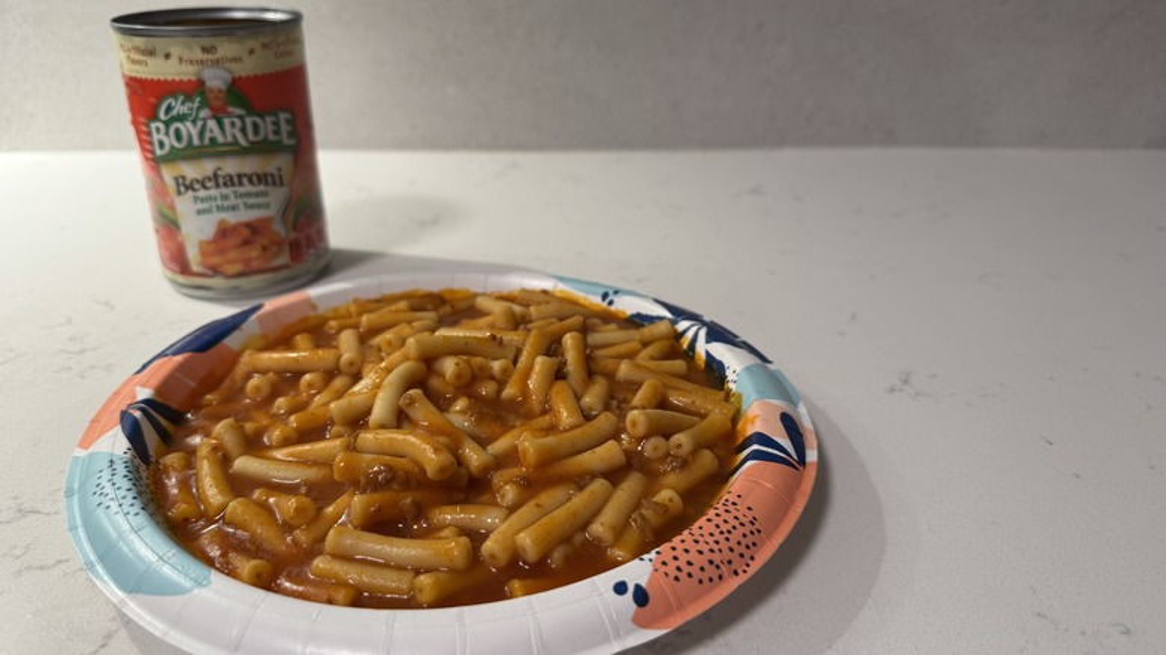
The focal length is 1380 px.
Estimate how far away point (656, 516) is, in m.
0.393
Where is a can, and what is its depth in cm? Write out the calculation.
Position in the image: (224, 145)
Endpoints: (195, 11), (257, 292)
Apparent span = sqrt((257 - 195)**2 + (292 - 11)**2) = 288 px
Physical span ~ 10.8 cm
Depth = focal length * physical span / apparent span = 1380 * 10.8 / 288 = 51.8 cm
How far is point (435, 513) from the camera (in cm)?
39.7
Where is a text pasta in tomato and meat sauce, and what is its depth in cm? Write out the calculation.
Position in the image: (444, 452)
Endpoints: (153, 479), (731, 420)
Apparent span = sqrt((731 - 153)**2 + (479 - 420)**2) = 581 px
Physical span ~ 17.5 cm
Depth = focal length * physical span / apparent span = 1380 * 17.5 / 581 = 41.6 cm
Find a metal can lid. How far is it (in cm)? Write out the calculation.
Position in the image: (205, 21)
Endpoints: (111, 24), (302, 18)
Apparent span = sqrt((302 - 111)**2 + (24 - 18)**2) = 191 px
Physical span ~ 7.3 cm
Depth = focal length * physical span / apparent span = 1380 * 7.3 / 191 = 52.7 cm
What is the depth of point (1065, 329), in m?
0.538
